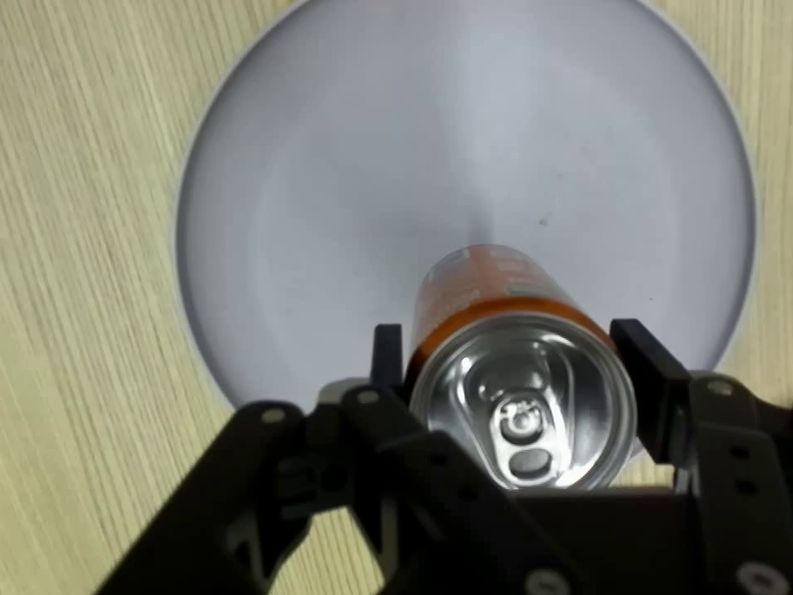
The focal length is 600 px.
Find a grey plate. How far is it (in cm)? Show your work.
Location: (426, 126)
Edge pixels: (176, 216), (748, 160)
Apparent span = √((748 − 176)² + (216 − 160)²) = 575 px
Real span ≈ 25.3 cm
Depth = focal length × real span / apparent span = 600 × 25.3 / 575 = 26.4 cm
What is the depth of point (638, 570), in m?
0.079
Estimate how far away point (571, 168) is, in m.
0.273
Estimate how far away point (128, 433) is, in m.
0.326
